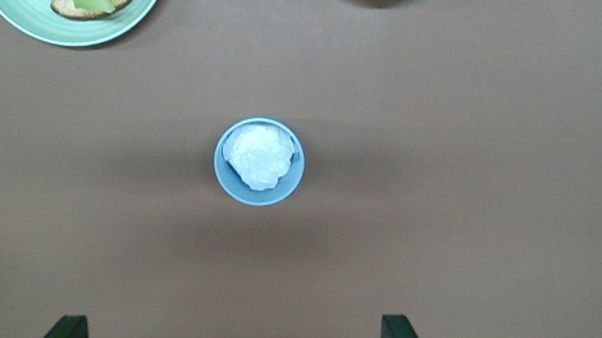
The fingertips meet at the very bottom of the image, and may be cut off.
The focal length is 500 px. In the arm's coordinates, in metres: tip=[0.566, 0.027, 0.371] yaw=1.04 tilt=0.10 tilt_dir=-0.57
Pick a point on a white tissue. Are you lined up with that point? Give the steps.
White tissue: at (259, 151)
Where the gripper would land: (258, 139)
Offset right in the picture ≈ 0.000 m
Offset up in the picture ≈ -0.013 m
Picture right, in the arm's axes = (cos(yaw), sin(yaw)) = (cos(1.04), sin(1.04)) = (0.506, 0.862)
Picture up, in the arm's axes = (-sin(yaw), cos(yaw)) = (-0.862, 0.506)
Move = offset right × picture right + offset up × picture up = 0.000 × (0.506, 0.862) + (-0.013) × (-0.862, 0.506) = (0.011, -0.007) m
New position = tip + move = (0.566, 0.027) + (0.011, -0.007) = (0.577, 0.020) m
Length of the move = √(0.011² + (-0.007)²) = 0.013 m
Lined up (within 0.02 m)? 0.013 < 0.02, so yes
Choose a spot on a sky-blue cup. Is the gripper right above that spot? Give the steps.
Sky-blue cup: at (228, 177)
Where the gripper would land: (258, 139)
Offset right in the picture ≈ -0.031 m
Offset up in the picture ≈ -0.038 m
Picture right, in the arm's axes = (cos(yaw), sin(yaw)) = (cos(1.04), sin(1.04)) = (0.506, 0.862)
Picture up, in the arm's axes = (-sin(yaw), cos(yaw)) = (-0.862, 0.506)
Move = offset right × picture right + offset up × picture up = -0.031 × (0.506, 0.862) + (-0.038) × (-0.862, 0.506) = (0.017, -0.046) m
New position = tip + move = (0.566, 0.027) + (0.017, -0.046) = (0.583, -0.019) m
Length of the move = √(0.017² + (-0.046)²) = 0.049 m
Lined up (within 0.02 m)? 0.049 ≥ 0.02, so no
